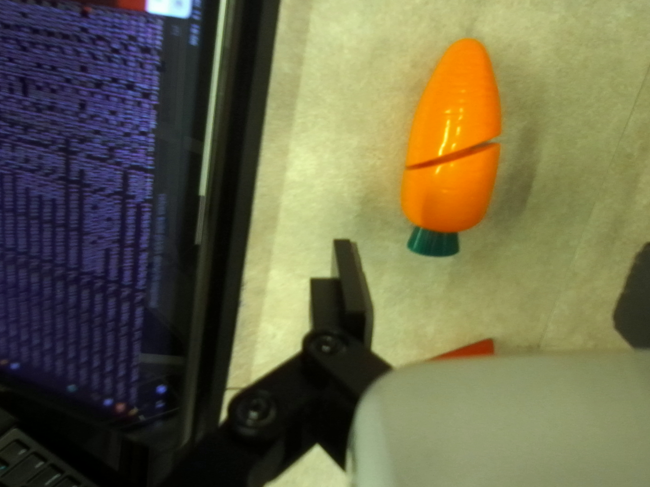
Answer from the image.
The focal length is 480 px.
3.6 inches: is the toy carrot near (451, 189) farther than that from the camera? True or false?
True.
Can you tell me whether the point at (110, 290) or the point at (527, 313) is closer to the camera?
point at (110, 290)
Does the camera see the point at (389, 463) from a shorter distance than the point at (296, 71)? True or false?
True.
Compared with the point at (567, 180), is the point at (74, 365) closer to the camera? True or false?
True.
How far is the toy carrot near (451, 189) from the point at (74, 365)? Report lengths in inches. Number only.
6.9
Compute the norm of the vector from the point at (389, 463) to the point at (296, 71). Report lengths in inches. Number only.
5.9
